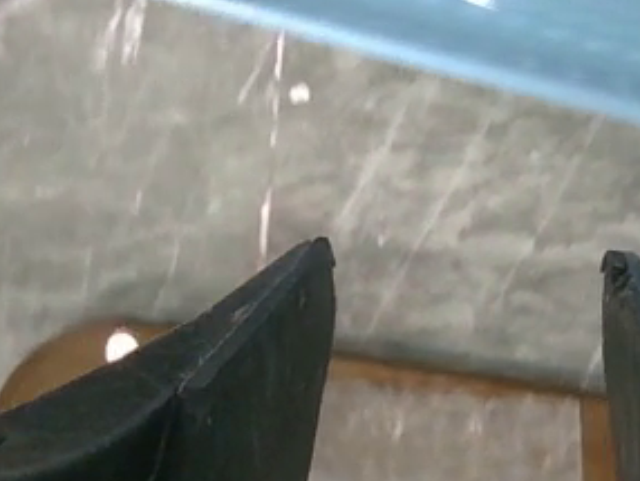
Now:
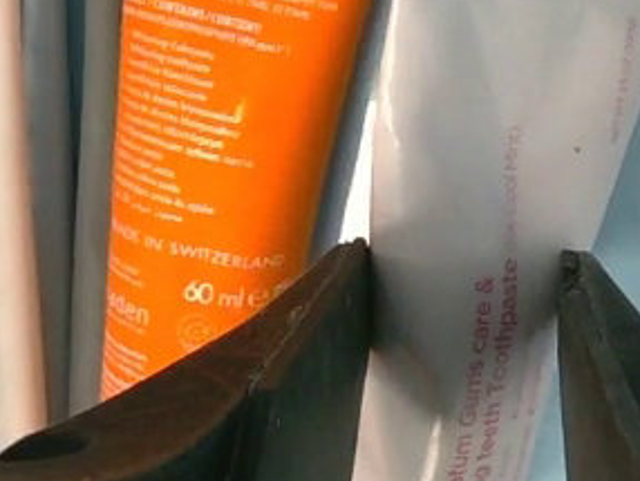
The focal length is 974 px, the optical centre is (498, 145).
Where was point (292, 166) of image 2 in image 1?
out of view
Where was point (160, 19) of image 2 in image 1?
out of view
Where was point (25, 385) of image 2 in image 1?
out of view
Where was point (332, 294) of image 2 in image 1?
on the gripper
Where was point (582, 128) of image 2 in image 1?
out of view
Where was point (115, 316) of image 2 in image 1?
out of view
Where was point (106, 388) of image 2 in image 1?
out of view
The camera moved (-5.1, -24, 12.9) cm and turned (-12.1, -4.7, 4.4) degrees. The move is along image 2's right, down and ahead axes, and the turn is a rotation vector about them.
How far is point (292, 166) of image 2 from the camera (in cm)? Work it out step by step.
Same point in image 1: out of view, so can't triangulate
Estimated depth ~ 15.0 cm
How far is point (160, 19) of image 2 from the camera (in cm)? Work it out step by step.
Same point in image 1: out of view, so can't triangulate
Estimated depth ~ 14.6 cm
